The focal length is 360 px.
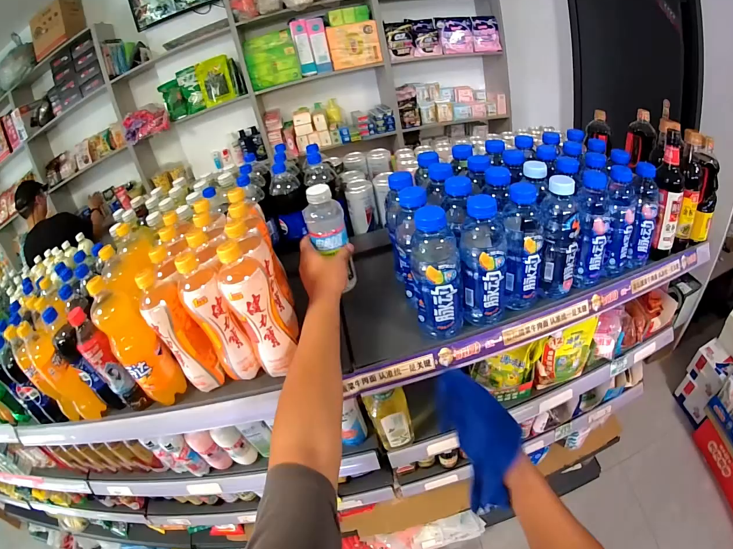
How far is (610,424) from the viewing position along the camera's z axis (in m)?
1.08

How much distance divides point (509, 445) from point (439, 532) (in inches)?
42.64

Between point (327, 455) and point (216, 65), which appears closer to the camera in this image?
point (327, 455)

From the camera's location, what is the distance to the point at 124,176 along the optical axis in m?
1.88

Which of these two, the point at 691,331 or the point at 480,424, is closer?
the point at 480,424

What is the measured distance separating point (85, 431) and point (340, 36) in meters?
1.86

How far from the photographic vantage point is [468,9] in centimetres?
168.1

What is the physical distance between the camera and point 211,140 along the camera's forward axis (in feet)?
5.99

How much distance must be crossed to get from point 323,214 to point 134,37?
1.87 meters

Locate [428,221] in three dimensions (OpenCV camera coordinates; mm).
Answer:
(77, -66, 441)

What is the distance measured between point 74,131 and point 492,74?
8.646 ft

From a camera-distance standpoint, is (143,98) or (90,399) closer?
(90,399)

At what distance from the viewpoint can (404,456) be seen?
701 millimetres

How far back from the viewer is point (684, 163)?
0.46 meters

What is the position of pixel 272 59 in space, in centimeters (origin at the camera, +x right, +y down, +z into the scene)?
(-47.0, -107.4, 150.6)

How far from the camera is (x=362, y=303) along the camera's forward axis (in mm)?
657

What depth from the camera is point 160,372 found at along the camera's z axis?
49.1 cm

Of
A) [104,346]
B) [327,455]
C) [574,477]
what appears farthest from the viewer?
[574,477]

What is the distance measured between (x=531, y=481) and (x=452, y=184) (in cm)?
42.1

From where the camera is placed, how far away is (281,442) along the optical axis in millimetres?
355

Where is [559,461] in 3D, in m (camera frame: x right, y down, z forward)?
(0.692, 0.663, 1.012)

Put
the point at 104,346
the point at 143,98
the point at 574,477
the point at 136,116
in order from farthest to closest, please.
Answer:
the point at 143,98, the point at 136,116, the point at 574,477, the point at 104,346

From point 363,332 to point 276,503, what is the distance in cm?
34.1
